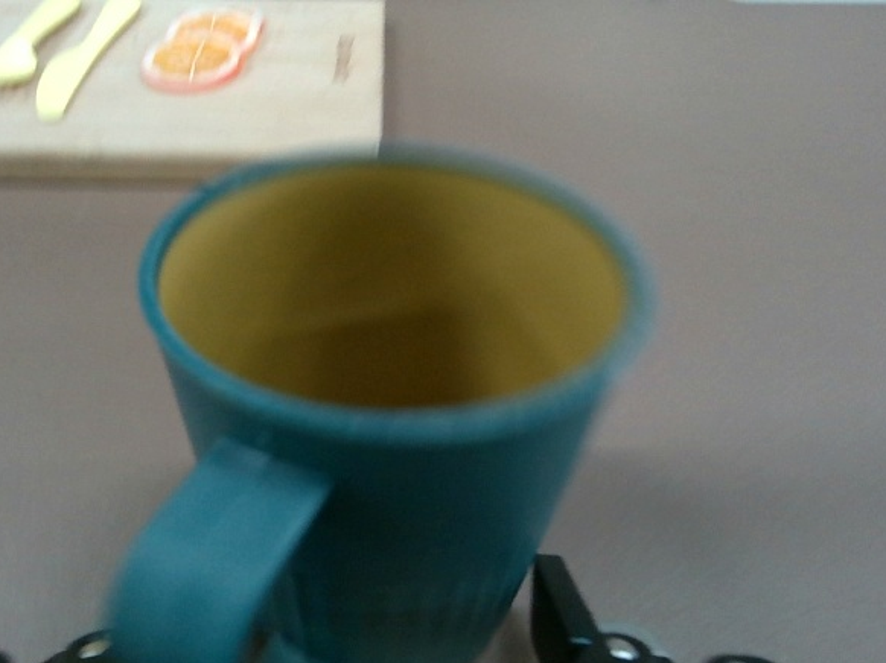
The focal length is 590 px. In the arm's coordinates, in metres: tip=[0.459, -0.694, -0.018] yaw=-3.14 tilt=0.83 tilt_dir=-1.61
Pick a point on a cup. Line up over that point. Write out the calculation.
Cup: at (396, 330)
Where the gripper would land: (376, 594)
Gap right in the image ≈ 0.004 m
Gap up in the image ≈ 0.034 m
Image right, in the arm's axes = (cos(yaw), sin(yaw)) = (cos(-3.14), sin(-3.14)) = (-1.000, -0.002)
Image up, in the arm's axes = (-sin(yaw), cos(yaw)) = (0.002, -1.000)
Move = gap right × image right + gap up × image up = 0.004 × (-1.000, -0.002) + 0.034 × (0.002, -1.000) = (-0.004, -0.034) m
New position = tip + move = (0.459, -0.694) + (-0.004, -0.034) = (0.455, -0.728) m
Distance to move = √((-0.004)² + (-0.034)²) = 0.034 m
Lined up before the move (within 0.02 m)? 0.034 ≥ 0.02, so no
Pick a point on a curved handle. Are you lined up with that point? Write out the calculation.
Curved handle: at (203, 566)
Where the gripper would land: (376, 594)
Gap right in the image ≈ -0.017 m
Gap up in the image ≈ -0.037 m (measured in the arm's xy plane; from this camera angle, the point appears above the landing spot)
Image right, in the arm's axes = (cos(yaw), sin(yaw)) = (cos(-3.14), sin(-3.14)) = (-1.000, -0.002)
Image up, in the arm's axes = (-sin(yaw), cos(yaw)) = (0.002, -1.000)
Move = gap right × image right + gap up × image up = -0.017 × (-1.000, -0.002) + (-0.037) × (0.002, -1.000) = (0.017, 0.037) m
New position = tip + move = (0.459, -0.694) + (0.017, 0.037) = (0.476, -0.657) m
Distance to move = √(0.017² + 0.037²) = 0.041 m
Lined up (within 0.02 m)? 0.041 ≥ 0.02, so no
